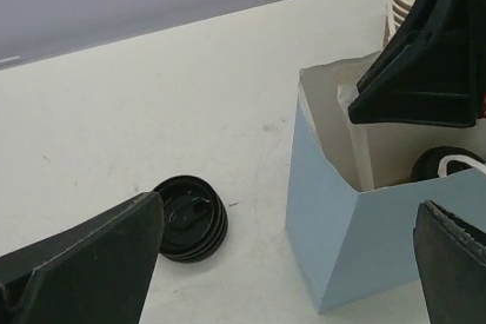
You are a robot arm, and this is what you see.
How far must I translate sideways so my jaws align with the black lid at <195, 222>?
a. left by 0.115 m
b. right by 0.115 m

a.

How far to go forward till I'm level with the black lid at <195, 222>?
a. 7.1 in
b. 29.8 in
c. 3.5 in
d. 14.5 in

a.

